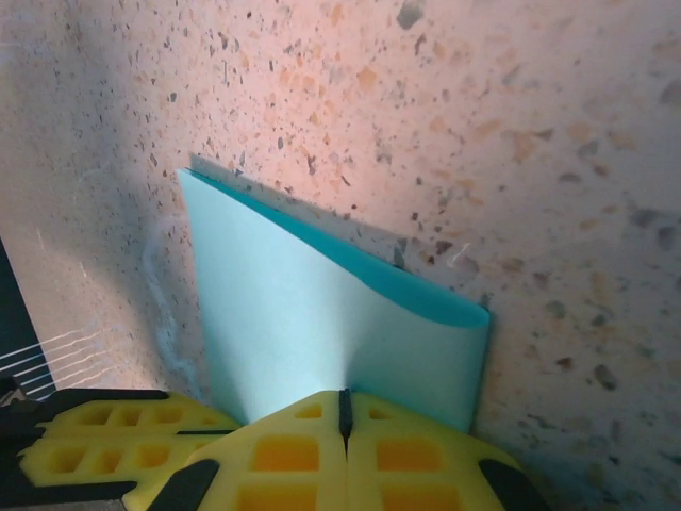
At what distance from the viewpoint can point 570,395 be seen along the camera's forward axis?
0.06 m

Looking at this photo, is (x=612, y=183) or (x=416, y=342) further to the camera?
(x=416, y=342)

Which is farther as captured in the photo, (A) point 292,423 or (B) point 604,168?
(A) point 292,423

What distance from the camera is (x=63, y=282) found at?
1.068ft

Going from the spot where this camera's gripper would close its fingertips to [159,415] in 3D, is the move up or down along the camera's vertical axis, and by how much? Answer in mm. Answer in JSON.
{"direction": "down", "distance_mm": 20}

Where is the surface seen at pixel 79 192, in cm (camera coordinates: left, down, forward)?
(13.5, -3.5, 21.2)

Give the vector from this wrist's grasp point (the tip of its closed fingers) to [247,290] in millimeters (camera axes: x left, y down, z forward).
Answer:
(27, -26, 19)

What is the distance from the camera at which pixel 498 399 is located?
0.216 feet

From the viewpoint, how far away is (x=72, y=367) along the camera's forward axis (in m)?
0.44

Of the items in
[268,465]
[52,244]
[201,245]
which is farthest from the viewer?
[52,244]

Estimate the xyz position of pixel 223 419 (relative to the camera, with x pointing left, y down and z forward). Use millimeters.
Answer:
(41, 56, 145)

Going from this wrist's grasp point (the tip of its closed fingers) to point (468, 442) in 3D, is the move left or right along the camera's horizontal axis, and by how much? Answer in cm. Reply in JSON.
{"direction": "right", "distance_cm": 1.9}

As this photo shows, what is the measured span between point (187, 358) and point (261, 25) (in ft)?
0.42

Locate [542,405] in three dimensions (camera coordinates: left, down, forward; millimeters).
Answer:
(-29, 21, 61)

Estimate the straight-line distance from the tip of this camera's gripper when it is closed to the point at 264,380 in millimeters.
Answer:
38

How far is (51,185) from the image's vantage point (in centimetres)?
25.2

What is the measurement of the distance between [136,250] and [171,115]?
0.253ft

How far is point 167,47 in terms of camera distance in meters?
0.11

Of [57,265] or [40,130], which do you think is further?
[57,265]

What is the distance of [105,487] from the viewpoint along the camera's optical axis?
0.11m

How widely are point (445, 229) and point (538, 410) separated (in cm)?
3.0

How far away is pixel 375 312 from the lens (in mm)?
78

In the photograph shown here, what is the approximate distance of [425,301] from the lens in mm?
70

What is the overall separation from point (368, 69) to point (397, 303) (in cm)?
3.9

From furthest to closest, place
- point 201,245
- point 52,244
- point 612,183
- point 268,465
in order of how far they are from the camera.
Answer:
1. point 52,244
2. point 201,245
3. point 268,465
4. point 612,183

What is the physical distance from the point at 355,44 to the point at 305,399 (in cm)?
6.6

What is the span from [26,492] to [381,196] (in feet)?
0.40
